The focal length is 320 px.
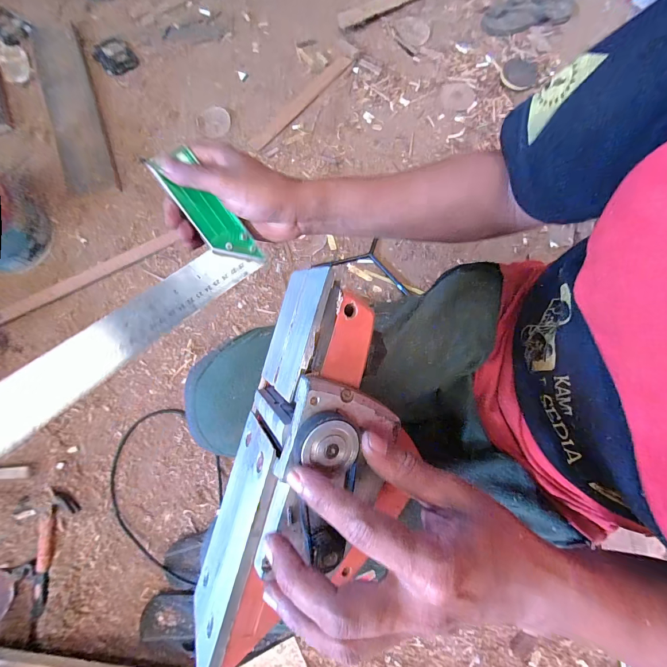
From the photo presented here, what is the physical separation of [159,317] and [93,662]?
72.7cm

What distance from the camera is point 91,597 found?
2.074 ft

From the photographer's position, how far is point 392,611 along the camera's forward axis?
0.157 m

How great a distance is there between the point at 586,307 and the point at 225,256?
308 mm

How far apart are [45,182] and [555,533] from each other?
1.219 m

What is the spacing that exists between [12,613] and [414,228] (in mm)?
978

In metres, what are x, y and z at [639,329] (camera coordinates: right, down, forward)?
(0.189, -0.003, 0.200)

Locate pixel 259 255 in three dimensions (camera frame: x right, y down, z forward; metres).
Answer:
(-0.075, -0.079, 0.329)

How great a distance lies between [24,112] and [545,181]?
127.1 cm

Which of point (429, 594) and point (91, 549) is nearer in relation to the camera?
point (429, 594)

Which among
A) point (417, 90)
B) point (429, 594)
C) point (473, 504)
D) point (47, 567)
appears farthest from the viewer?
point (417, 90)

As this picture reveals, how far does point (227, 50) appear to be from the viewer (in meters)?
0.929

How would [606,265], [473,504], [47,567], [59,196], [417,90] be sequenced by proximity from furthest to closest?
[417,90] → [59,196] → [47,567] → [606,265] → [473,504]

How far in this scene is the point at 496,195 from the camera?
0.331 m

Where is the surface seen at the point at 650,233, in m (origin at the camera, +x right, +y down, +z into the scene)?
(0.190, -0.060, 0.195)

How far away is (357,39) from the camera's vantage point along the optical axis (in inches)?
36.28

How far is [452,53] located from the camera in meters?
0.924

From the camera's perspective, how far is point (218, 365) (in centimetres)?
32.5

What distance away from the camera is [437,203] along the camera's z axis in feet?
1.064

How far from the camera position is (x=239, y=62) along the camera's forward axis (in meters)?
0.914

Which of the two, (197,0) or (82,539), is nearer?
(82,539)

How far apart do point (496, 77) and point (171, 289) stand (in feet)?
3.594
